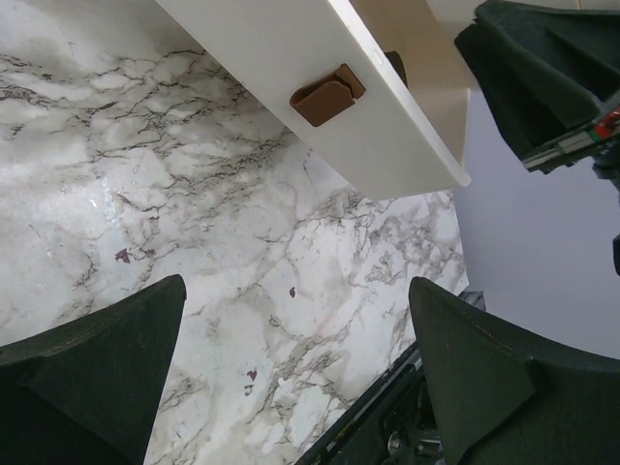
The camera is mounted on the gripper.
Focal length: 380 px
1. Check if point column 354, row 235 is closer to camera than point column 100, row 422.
no
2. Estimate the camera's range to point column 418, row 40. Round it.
34 cm
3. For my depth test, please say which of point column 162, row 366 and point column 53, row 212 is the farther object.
point column 53, row 212
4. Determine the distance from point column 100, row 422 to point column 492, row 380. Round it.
9 cm
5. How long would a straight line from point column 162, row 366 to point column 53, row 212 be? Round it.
13 cm
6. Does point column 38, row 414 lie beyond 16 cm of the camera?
no
